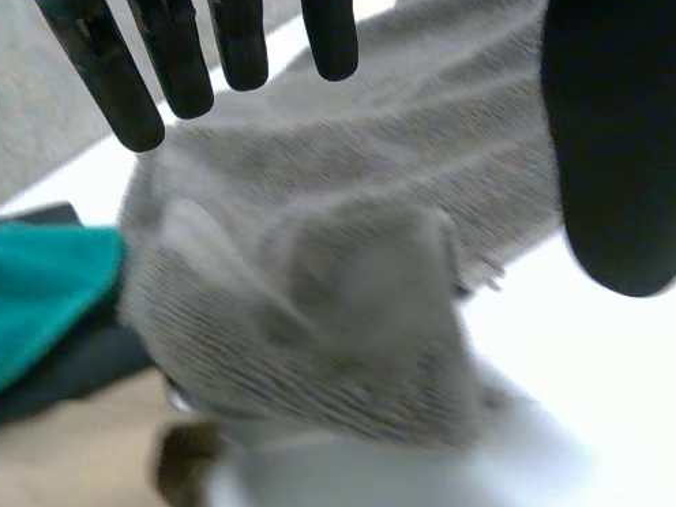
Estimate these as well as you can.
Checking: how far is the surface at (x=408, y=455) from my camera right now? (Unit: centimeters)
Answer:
around 17.0 centimeters
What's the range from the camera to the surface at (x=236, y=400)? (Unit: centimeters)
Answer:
around 19.5 centimeters
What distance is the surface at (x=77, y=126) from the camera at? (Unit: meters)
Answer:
around 0.653 meters
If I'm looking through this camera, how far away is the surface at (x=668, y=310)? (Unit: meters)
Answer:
around 0.184 meters
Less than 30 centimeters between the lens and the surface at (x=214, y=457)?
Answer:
yes
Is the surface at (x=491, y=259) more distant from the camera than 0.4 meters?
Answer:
no
